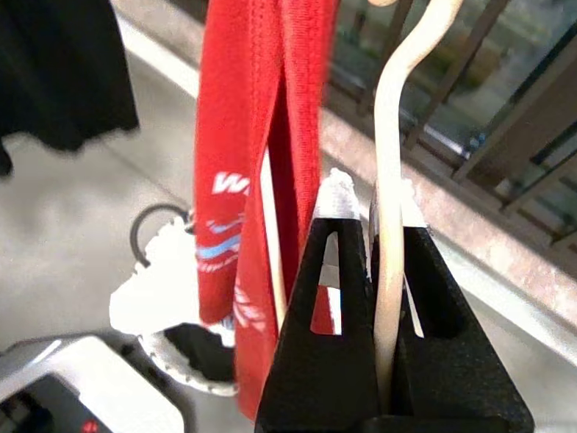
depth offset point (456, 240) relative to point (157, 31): -206 mm.
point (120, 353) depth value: 987 mm.
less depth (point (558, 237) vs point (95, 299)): Point (558, 237).
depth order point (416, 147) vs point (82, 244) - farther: Point (82, 244).
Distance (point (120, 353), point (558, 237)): 954 mm.
